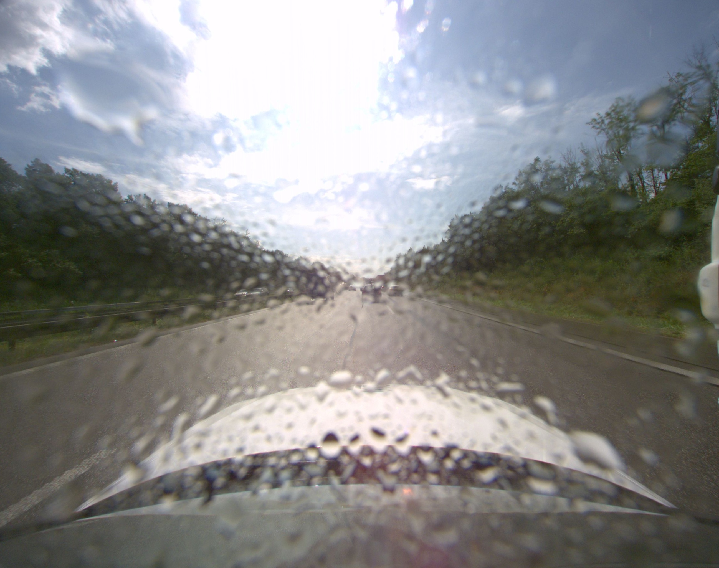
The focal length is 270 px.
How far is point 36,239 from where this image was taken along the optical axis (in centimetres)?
3473

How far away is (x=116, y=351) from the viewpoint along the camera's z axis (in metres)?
6.43

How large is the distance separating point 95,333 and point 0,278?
3308cm

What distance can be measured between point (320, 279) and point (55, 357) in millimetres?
17465

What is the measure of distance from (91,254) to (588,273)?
51.7 metres

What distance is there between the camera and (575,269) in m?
17.9

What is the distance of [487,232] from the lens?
31937 millimetres

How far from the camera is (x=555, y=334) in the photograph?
297 inches

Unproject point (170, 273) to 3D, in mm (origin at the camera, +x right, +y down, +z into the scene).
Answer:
(-34182, -1618, 47461)

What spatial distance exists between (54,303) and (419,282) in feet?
202

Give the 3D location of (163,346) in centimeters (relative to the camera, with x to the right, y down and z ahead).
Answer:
(-506, 160, 678)

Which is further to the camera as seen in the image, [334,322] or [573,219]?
[573,219]

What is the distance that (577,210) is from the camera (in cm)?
1952

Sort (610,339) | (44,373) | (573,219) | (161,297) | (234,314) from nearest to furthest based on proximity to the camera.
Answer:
1. (44,373)
2. (610,339)
3. (234,314)
4. (573,219)
5. (161,297)

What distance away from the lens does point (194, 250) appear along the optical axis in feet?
213

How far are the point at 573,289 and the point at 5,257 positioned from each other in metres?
48.2

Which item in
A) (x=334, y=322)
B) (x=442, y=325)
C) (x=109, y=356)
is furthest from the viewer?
(x=334, y=322)

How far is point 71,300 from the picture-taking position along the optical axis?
2901cm

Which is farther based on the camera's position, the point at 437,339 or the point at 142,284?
the point at 142,284

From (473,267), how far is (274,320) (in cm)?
3774

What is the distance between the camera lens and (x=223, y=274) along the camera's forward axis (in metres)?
64.4

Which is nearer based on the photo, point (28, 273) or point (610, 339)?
point (610, 339)

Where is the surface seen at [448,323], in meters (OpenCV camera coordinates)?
(3.11, 1.50, 9.95)
